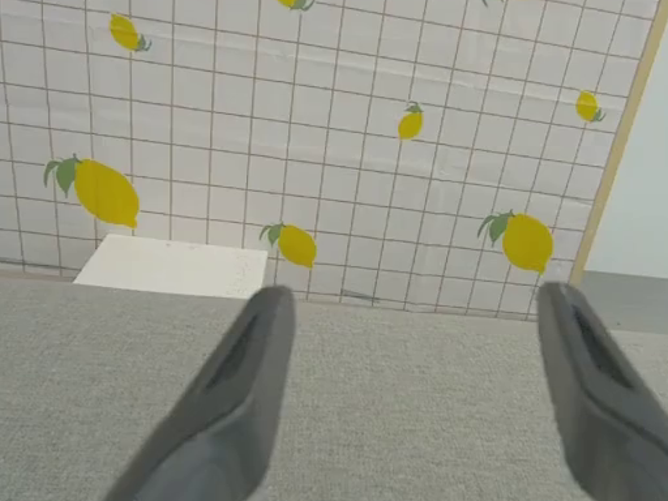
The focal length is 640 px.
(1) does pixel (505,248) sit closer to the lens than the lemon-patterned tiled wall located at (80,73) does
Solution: no
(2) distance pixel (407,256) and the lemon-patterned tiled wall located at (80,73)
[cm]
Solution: 48.4
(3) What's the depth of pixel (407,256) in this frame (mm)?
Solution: 923
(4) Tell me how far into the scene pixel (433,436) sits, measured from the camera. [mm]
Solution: 296
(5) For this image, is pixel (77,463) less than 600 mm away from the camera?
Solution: yes
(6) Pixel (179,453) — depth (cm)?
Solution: 7.7
